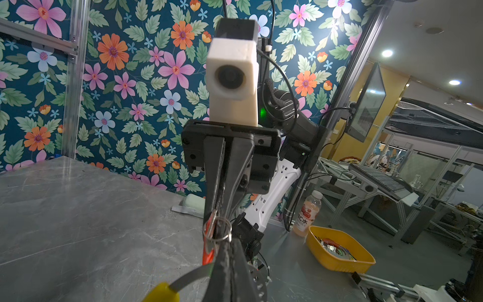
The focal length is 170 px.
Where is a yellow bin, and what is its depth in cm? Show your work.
Pixel: (337, 264)
Edge pixels: (306, 244), (373, 258)
Apparent size = √((373 - 306)² + (258 - 244)²) = 68 px
Physical size ≈ 25.8 cm
Distance = focal length × physical size / apparent size = 170 × 25.8 / 68 = 64.5 cm
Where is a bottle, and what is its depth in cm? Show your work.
Pixel: (311, 208)
Edge pixels: (297, 234), (318, 191)
Apparent size = √((318 - 297)² + (234 - 191)²) = 48 px
Physical size ≈ 19.9 cm
Distance = focal length × physical size / apparent size = 170 × 19.9 / 48 = 70.5 cm
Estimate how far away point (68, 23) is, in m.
0.599
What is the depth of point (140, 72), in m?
0.673
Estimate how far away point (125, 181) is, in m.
0.680
